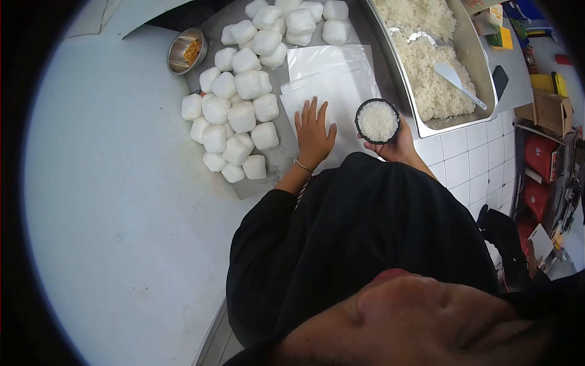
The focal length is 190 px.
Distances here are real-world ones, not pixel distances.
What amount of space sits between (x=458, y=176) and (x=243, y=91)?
1755 millimetres

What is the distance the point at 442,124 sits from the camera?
1.275ft

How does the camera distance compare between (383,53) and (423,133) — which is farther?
(383,53)

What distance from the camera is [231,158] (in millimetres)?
533

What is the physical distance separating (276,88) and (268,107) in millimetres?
70

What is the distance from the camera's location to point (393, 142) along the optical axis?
381 millimetres

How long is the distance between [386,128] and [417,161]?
102mm

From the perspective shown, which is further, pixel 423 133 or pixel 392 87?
pixel 392 87

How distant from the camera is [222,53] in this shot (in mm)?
432

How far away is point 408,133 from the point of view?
1.161 feet

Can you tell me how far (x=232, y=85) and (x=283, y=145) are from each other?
0.248m

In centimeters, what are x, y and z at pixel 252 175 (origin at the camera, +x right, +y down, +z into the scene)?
(-19.8, -1.9, 58.9)

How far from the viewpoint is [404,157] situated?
1.199ft

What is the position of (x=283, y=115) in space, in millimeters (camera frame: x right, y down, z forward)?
(-92, -200, 541)

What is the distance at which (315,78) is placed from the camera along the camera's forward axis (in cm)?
48.1

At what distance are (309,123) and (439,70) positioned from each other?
0.413 meters

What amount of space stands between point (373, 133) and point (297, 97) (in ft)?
0.851

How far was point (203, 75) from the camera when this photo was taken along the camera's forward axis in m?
0.446

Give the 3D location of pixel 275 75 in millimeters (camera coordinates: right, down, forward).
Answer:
(-113, -320, 491)

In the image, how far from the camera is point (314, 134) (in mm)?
450
